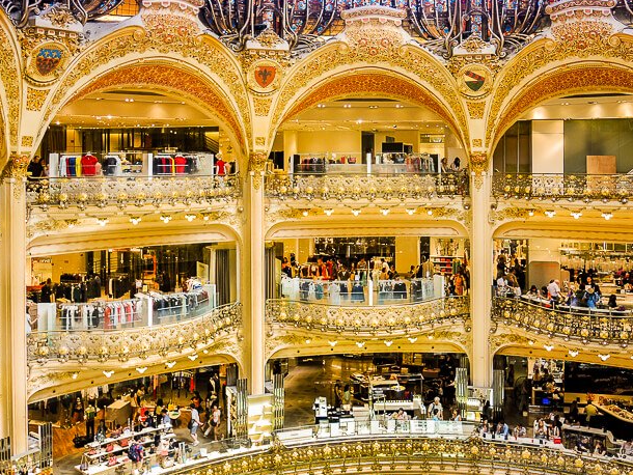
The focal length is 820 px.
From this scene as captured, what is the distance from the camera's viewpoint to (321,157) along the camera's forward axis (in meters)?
31.5

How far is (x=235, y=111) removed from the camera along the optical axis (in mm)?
29507

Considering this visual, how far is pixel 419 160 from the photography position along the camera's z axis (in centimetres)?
3136

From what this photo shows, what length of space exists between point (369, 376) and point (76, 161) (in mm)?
15141

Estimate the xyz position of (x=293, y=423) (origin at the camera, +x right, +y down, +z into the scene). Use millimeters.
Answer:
(-871, 6998, 30716)

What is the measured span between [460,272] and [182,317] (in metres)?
12.8

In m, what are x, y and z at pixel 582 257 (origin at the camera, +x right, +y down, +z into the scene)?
(11.65, 0.89, 35.23)

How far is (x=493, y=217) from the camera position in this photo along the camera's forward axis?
3104 cm

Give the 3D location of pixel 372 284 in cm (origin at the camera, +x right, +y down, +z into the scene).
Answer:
(208, 177, 3042)

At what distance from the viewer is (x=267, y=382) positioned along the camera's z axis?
30908mm

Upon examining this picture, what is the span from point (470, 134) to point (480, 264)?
16.3 feet

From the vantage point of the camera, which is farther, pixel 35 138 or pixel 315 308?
pixel 315 308

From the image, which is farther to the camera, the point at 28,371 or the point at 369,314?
the point at 369,314

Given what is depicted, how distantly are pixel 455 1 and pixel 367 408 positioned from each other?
15188 mm

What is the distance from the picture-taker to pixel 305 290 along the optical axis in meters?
30.7

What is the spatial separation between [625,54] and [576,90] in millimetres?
2837

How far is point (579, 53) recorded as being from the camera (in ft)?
93.3

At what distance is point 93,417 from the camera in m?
29.6

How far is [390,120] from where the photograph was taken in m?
36.5

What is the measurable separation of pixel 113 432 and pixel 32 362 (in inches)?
163
